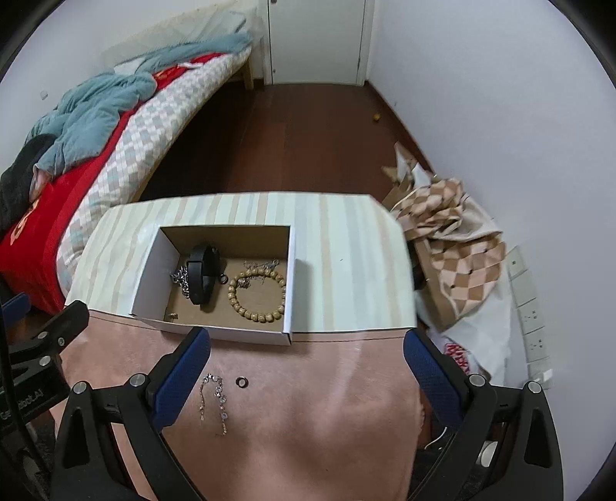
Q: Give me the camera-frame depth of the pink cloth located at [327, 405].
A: 226 mm
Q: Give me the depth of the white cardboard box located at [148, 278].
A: 235 mm
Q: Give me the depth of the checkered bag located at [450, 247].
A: 624 mm
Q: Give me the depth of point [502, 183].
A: 540 mm
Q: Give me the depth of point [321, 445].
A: 202 mm
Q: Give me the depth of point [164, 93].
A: 612 mm
